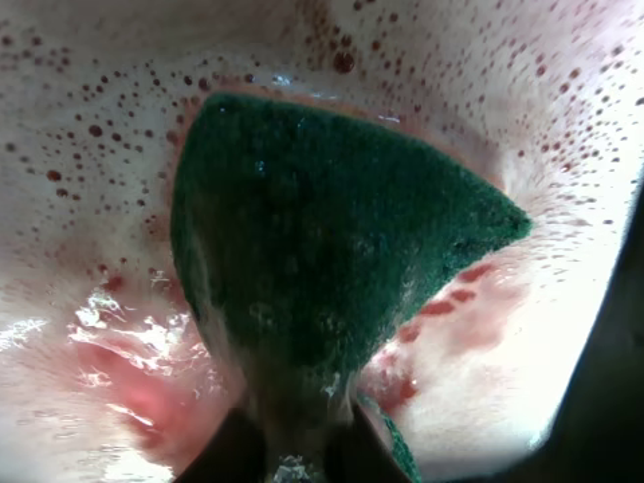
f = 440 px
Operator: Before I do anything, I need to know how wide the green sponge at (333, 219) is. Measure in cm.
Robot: approx. 5.3 cm
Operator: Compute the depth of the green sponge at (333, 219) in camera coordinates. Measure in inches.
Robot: approx. 2.8 in
